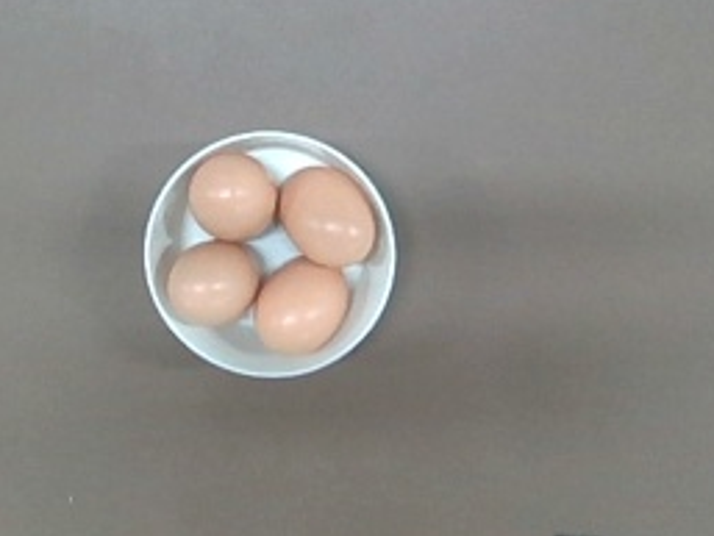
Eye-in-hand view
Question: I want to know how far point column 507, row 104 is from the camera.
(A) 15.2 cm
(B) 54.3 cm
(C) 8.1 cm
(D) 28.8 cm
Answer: B

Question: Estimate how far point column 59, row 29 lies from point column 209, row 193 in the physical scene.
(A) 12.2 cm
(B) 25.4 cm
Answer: A

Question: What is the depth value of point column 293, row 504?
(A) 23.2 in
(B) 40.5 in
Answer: A

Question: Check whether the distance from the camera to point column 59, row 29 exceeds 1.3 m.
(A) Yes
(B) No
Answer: B

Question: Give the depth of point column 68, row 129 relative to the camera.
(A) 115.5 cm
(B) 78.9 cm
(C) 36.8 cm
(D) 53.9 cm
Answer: D

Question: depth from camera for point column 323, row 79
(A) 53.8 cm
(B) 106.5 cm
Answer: A

